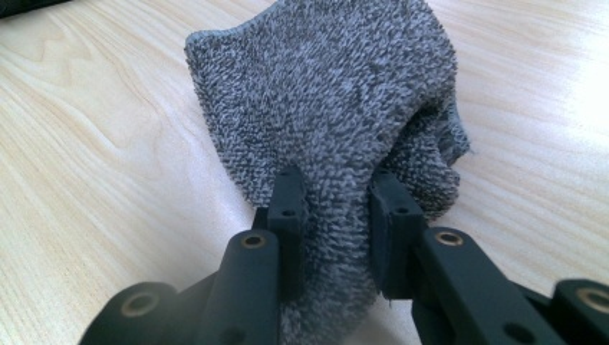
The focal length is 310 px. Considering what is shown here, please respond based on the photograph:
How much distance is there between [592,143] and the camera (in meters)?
0.133

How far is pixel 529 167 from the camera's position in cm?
13.0

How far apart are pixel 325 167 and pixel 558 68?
0.481 feet

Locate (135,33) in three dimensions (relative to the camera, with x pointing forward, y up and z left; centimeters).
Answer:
(21.2, 9.4, 11.5)

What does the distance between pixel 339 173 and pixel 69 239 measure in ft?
0.421

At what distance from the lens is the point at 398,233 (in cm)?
7.3

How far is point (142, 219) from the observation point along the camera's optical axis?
0.454ft

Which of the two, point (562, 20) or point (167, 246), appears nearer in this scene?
point (167, 246)

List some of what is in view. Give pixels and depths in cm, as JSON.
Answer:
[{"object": "grey cloth", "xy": [323, 86], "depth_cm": 9.5}]

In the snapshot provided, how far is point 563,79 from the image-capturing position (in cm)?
15.1

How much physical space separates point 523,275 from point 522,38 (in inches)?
5.13

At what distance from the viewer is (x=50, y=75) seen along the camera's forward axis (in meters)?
0.199

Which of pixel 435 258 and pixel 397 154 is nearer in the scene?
pixel 435 258

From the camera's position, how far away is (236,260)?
62 mm

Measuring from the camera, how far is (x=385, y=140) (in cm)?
8.5

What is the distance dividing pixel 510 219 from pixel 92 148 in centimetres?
19.8

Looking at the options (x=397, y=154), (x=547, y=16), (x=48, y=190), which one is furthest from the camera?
(x=547, y=16)

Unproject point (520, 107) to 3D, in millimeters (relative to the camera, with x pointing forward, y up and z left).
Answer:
(146, 31, -102)
